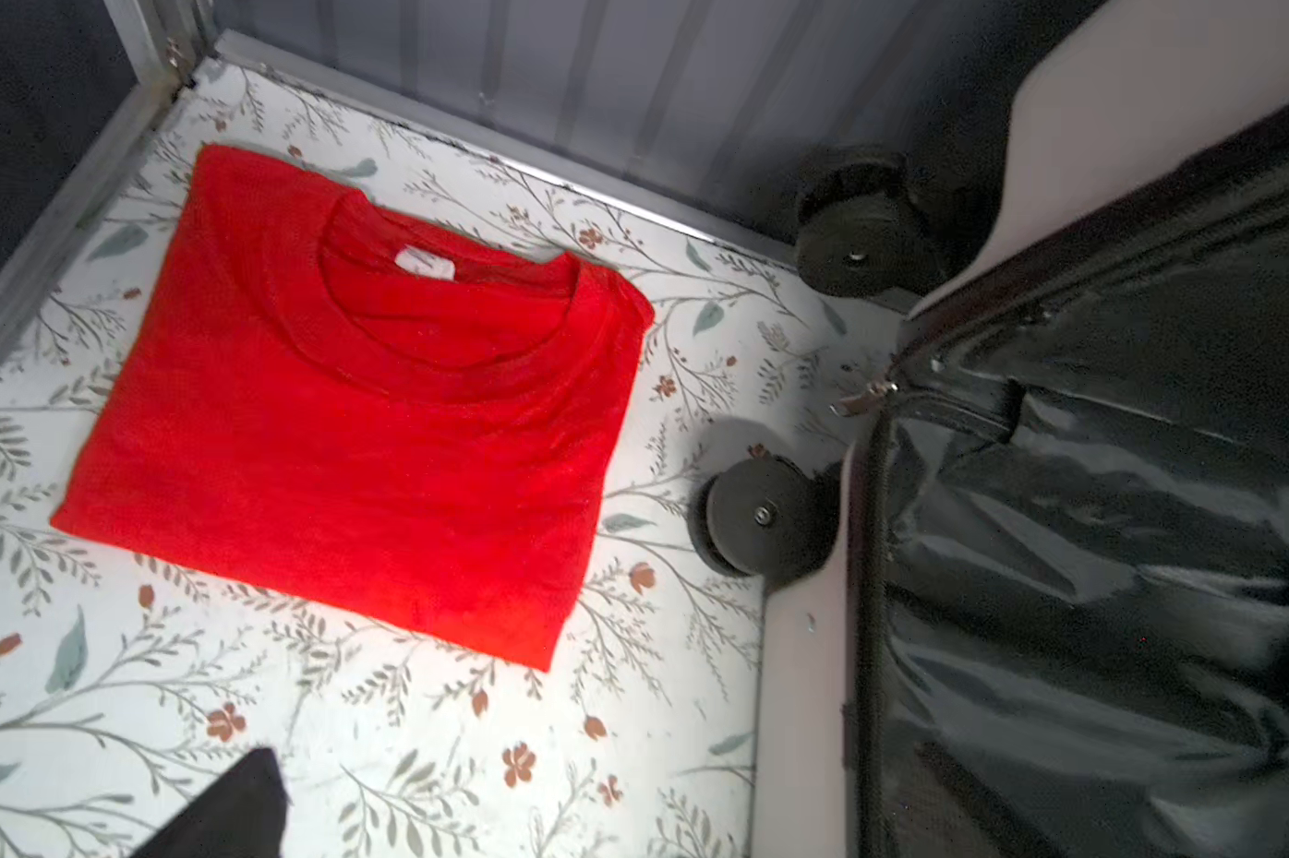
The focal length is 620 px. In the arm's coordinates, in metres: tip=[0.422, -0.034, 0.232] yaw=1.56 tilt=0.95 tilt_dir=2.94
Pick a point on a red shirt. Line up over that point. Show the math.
Red shirt: at (363, 409)
Spot straight below the gripper: (464, 766)
Gap right in the image: about -0.064 m
Gap up in the image: about 0.152 m
Image right, in the arm's axes = (cos(yaw), sin(yaw)) = (cos(1.56), sin(1.56)) = (0.011, 1.000)
Image up, in the arm's axes = (-sin(yaw), cos(yaw)) = (-1.000, 0.011)
Move = gap right * image right + gap up * image up = -0.064 * (0.011, 1.000) + 0.152 * (-1.000, 0.011) = (-0.153, -0.062) m
Goal = tip + move = (0.422, -0.034) + (-0.153, -0.062) = (0.269, -0.096) m
Length of the move = sqrt((-0.153)^2 + (-0.062)^2) = 0.165 m
Already lined up (within 0.02 m)? 0.165 >= 0.02, so no
